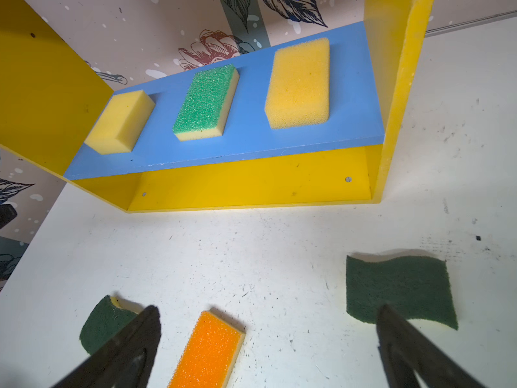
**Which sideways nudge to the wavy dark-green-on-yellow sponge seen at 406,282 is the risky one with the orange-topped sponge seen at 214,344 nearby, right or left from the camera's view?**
Left.

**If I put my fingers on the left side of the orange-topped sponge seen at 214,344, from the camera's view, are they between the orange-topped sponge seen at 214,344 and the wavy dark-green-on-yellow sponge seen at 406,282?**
No.

